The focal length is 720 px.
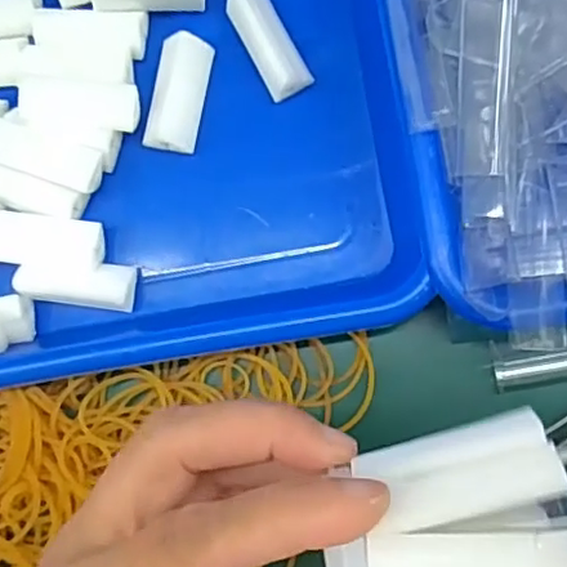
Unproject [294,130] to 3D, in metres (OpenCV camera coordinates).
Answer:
(0.004, -0.063, 0.299)

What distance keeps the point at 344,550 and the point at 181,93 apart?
0.653 feet

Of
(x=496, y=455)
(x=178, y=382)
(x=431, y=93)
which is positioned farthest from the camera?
(x=178, y=382)

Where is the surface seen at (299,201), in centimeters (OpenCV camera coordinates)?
(0.6, -3.3, 29.4)

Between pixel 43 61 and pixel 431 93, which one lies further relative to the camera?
pixel 43 61

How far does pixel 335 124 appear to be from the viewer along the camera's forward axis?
0.976 feet

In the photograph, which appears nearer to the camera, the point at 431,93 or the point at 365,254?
the point at 431,93

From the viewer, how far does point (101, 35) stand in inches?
11.60

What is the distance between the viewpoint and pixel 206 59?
0.969ft

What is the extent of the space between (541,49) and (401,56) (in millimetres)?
48

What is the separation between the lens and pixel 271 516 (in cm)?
15.0

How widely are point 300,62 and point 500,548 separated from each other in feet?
0.657

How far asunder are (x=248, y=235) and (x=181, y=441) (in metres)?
0.134

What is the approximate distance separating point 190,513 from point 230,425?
23mm

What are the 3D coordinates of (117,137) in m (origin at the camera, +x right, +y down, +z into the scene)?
(-0.067, -0.059, 0.293)

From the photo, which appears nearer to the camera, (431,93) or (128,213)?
(431,93)

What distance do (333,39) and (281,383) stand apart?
0.143 m

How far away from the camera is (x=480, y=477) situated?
0.532 ft

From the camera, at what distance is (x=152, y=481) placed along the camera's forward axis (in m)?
0.173

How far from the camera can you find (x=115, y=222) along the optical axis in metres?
0.296

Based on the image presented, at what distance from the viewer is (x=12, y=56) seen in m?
0.292

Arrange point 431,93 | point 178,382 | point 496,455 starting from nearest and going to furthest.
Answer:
point 496,455 → point 431,93 → point 178,382

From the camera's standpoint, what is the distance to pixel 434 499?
0.530 ft
